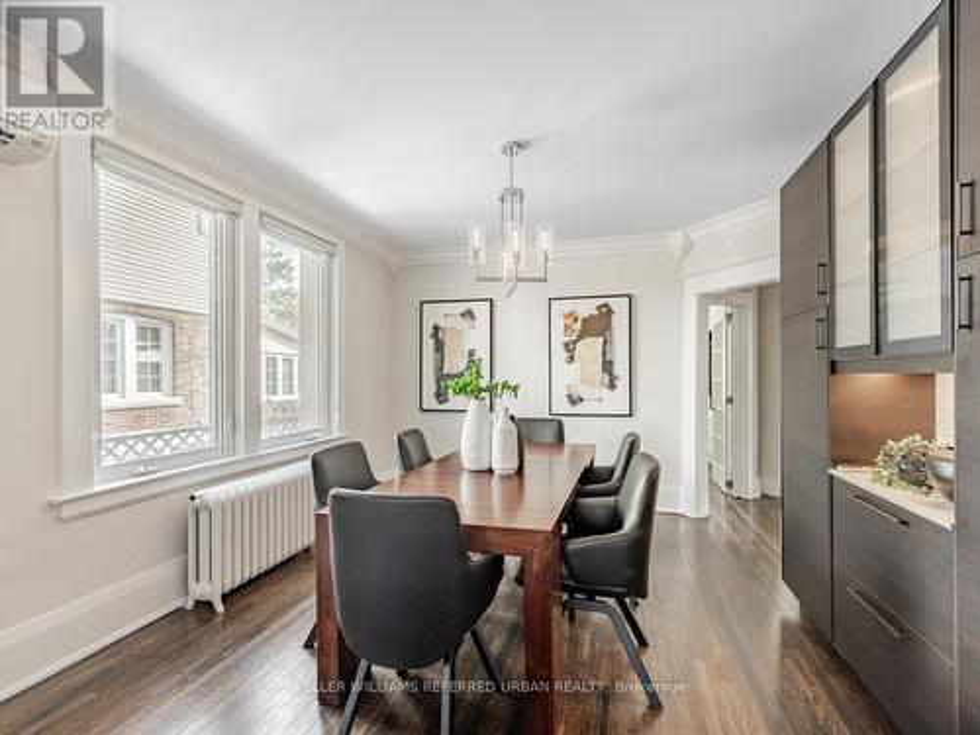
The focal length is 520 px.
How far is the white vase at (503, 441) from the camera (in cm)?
265.8
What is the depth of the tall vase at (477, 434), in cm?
273.2
